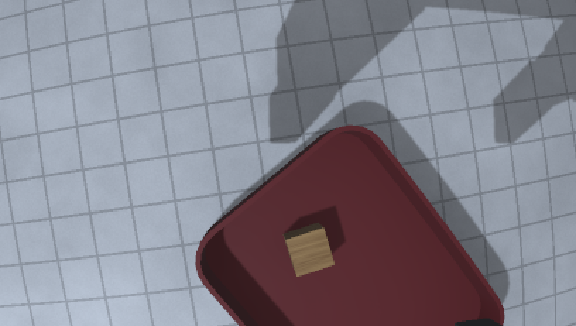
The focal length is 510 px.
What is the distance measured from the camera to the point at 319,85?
0.848 ft

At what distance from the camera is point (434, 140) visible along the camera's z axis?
264 millimetres

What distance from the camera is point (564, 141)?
27.0 centimetres

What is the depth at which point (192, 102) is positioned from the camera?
0.253 m

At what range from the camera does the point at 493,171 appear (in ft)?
0.875

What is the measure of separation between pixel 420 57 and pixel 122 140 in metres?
0.164

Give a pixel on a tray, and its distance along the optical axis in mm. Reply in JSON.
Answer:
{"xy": [359, 306], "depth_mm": 258}

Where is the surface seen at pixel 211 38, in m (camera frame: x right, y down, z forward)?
(-0.039, -0.064, 0.254)

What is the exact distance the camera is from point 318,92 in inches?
10.17

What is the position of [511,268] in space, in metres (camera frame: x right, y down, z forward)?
(0.129, 0.060, 0.268)

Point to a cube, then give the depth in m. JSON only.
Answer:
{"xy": [308, 249], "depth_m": 0.237}

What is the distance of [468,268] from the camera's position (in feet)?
0.809

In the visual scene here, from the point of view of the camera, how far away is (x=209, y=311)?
255 millimetres
